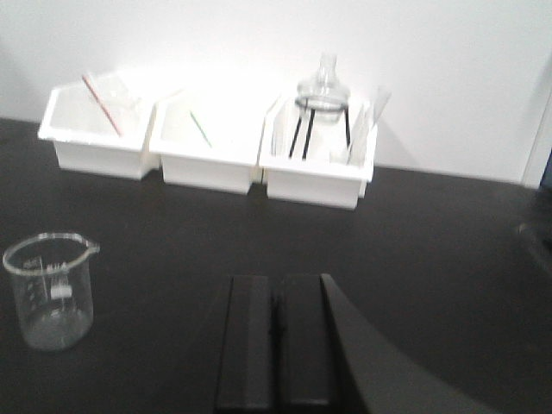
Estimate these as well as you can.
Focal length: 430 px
Query: How far does the point at (x=211, y=191) lie from the point of view of this shot, in meters? Round it. Just the number.
Result: 0.64
Query: What is the depth value of the point at (x=117, y=314), in meters? Round it. Just the number.
Result: 0.38
Query: What's the camera's distance to the point at (x=11, y=147), in meters? Round it. Just the number.
Result: 0.68
